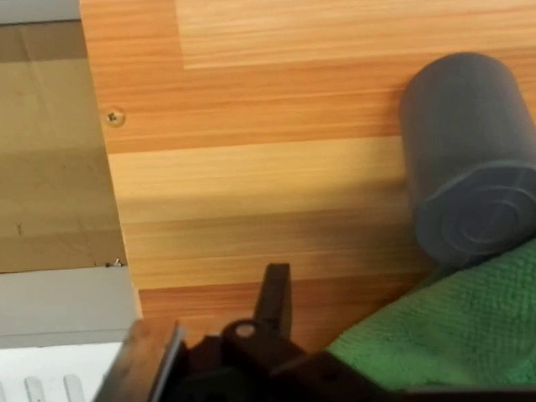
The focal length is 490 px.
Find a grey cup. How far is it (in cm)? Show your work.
Pixel: (475, 152)
Opposite edges: (410, 184), (535, 126)
Apparent span = sqrt((535 - 410)^2 + (184 - 126)^2) = 138 px
Real span: about 4.3 cm
Distance = focal length * real span / apparent span = 490 * 4.3 / 138 = 15.3 cm
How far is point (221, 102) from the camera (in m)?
0.195
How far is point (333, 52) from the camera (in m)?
0.190
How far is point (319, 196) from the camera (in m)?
0.206
